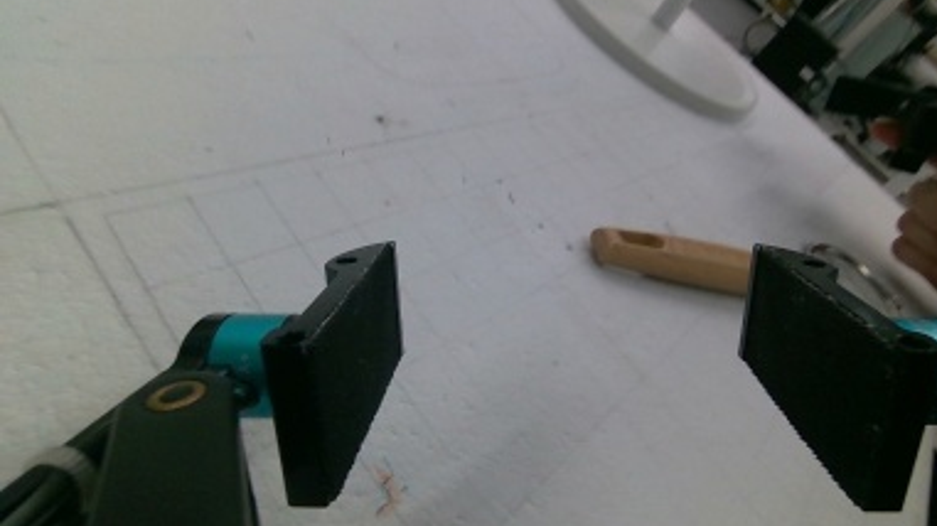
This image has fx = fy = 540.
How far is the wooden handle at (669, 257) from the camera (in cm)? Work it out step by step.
Real span ≈ 1.9 cm
Edge pixels: (665, 279), (674, 236)
Span in pixels = √((674 - 665)² + (279 - 236)²) = 44 px
Distance = focal length × real span / span in pixels = 540 × 1.9 / 44 = 23.3 cm
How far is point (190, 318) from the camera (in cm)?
12.7
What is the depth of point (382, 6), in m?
0.263
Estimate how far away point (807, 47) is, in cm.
260.9
